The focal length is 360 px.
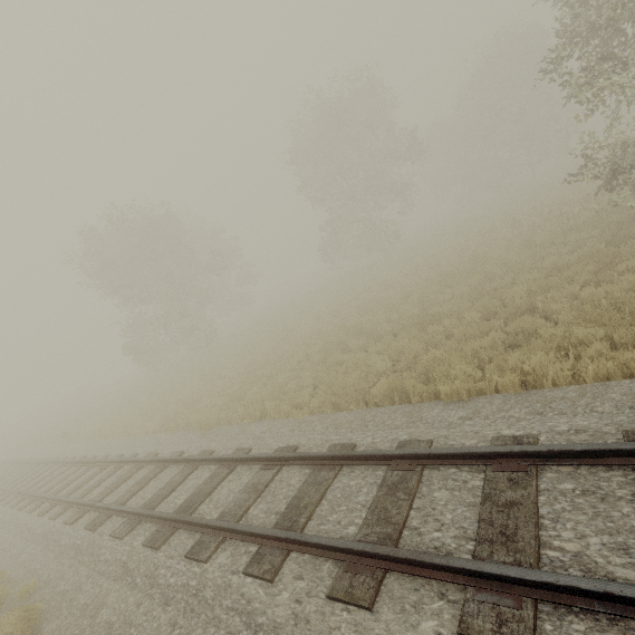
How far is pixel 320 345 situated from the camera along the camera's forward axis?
15.0 m

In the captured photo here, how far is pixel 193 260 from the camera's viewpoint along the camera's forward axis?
27659mm

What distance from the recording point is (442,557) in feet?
10.9

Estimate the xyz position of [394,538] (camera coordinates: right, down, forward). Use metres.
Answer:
(0.87, 2.50, 3.98)

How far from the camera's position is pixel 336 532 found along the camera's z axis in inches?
177

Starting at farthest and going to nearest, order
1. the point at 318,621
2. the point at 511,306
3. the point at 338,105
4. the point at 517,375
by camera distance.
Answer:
the point at 338,105 > the point at 511,306 > the point at 517,375 > the point at 318,621

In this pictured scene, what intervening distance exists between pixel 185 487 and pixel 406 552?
565 cm

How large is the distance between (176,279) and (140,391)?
8.48 metres

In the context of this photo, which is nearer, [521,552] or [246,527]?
[521,552]

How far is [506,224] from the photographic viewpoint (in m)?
21.7

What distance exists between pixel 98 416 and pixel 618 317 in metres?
25.8

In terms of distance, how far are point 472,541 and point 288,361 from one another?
1195 centimetres

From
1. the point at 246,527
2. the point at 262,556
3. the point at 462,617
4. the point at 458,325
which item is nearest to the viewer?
the point at 462,617

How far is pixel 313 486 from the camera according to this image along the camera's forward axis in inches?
218

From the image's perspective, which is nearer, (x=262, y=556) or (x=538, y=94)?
(x=262, y=556)

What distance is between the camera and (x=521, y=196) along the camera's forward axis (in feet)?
96.7

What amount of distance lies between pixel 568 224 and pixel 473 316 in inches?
316

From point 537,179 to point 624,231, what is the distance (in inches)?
1242

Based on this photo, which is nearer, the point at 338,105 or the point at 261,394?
the point at 261,394

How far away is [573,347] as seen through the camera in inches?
279
